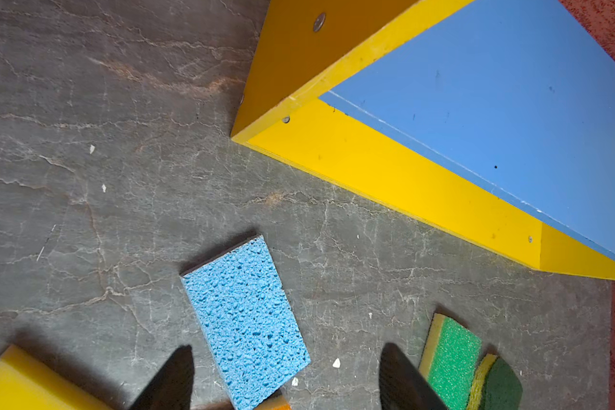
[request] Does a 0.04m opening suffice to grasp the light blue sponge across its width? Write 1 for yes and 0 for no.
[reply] 0
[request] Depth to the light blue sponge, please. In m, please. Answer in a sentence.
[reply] Relative to the camera, the light blue sponge sits at a depth of 0.277m.
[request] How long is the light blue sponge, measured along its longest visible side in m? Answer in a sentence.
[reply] The object referred to as the light blue sponge is roughly 0.121m long.
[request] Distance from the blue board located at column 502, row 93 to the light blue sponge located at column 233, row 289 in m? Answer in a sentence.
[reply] In the real scene, the light blue sponge located at column 233, row 289 and the blue board located at column 502, row 93 are separated by 0.262m, point to point.
